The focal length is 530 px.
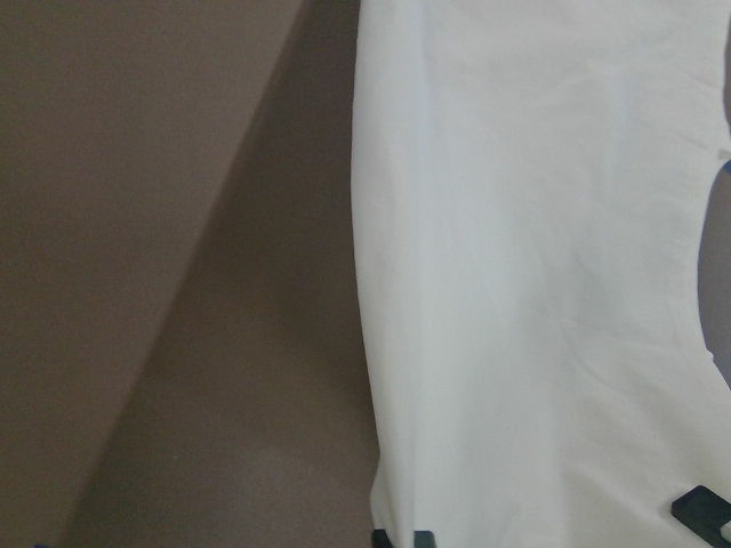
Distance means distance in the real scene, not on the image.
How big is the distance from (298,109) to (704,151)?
0.30 m

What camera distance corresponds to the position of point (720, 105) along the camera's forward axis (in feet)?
1.28

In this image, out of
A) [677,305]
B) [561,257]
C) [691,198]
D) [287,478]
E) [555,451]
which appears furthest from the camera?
[691,198]

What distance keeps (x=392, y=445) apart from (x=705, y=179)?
1.070 ft

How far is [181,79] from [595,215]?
242 millimetres

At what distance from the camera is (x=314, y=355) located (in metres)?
0.25

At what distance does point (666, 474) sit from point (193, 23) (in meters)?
0.32

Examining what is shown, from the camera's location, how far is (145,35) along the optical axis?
0.23 meters

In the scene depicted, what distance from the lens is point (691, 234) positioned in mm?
358

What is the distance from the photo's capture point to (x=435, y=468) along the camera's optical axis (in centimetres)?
23.7

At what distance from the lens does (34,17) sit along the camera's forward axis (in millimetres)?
214

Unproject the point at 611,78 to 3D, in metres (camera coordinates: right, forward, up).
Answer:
(0.158, 0.342, 0.128)

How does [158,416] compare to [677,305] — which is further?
[677,305]

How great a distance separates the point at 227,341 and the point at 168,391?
1.25 inches

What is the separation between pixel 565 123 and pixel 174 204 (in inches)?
9.05

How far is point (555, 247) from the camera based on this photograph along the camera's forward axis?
304mm

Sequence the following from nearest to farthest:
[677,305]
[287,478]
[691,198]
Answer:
[287,478]
[677,305]
[691,198]

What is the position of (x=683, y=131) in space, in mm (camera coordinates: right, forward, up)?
(221, 369, 101)

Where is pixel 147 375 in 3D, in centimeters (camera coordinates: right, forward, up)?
(-9.1, 22.3, -4.1)

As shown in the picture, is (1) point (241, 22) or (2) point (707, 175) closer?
(1) point (241, 22)

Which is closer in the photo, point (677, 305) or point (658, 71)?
point (677, 305)

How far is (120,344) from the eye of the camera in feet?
0.72

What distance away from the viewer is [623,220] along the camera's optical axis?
332 mm
